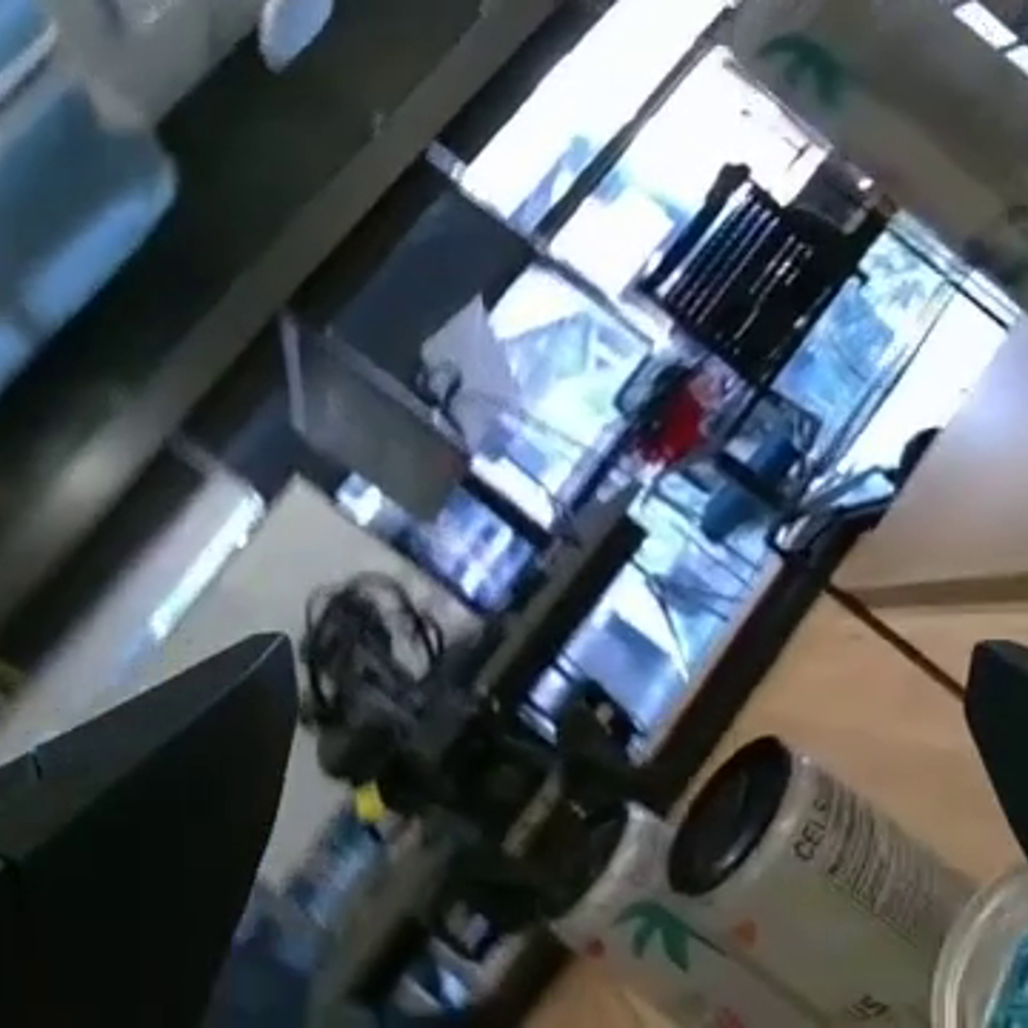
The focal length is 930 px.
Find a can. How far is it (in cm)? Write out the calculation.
Location: (809, 875)
Endpoints: (766, 971), (882, 815)
Apparent size = sqrt((882 - 766)^2 + (971 - 815)^2) = 194 px
Physical size ≈ 5.4 cm
Depth = focal length * physical size / apparent size = 930 * 5.4 / 194 = 25.9 cm
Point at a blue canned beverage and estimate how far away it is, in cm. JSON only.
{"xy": [980, 152], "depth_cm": 28.7}
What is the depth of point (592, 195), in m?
3.796
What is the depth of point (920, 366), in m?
3.276
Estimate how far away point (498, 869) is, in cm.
52.7
